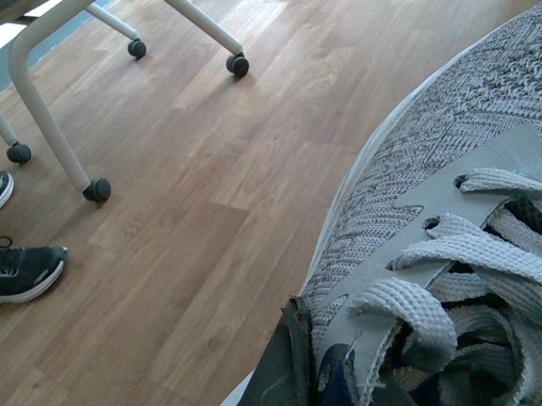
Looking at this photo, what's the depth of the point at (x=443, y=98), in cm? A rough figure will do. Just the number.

13

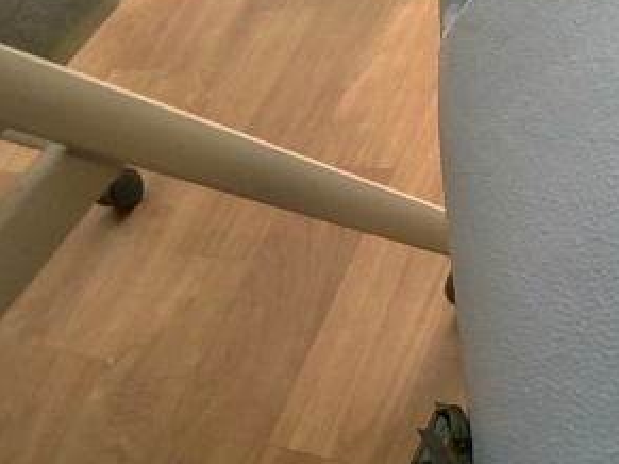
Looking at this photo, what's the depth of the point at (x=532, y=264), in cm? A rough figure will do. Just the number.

7

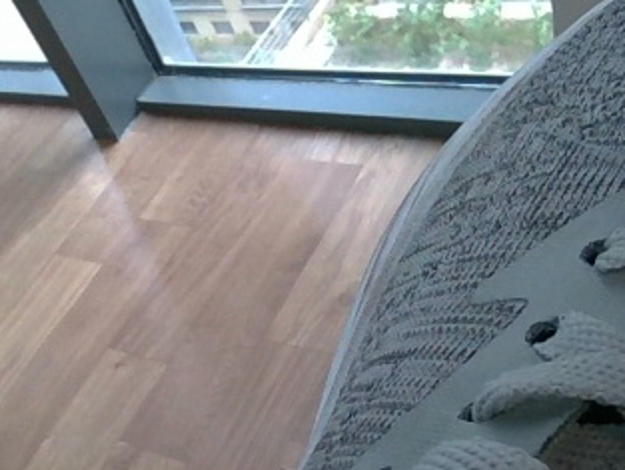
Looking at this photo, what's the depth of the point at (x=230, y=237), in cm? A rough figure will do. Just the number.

114

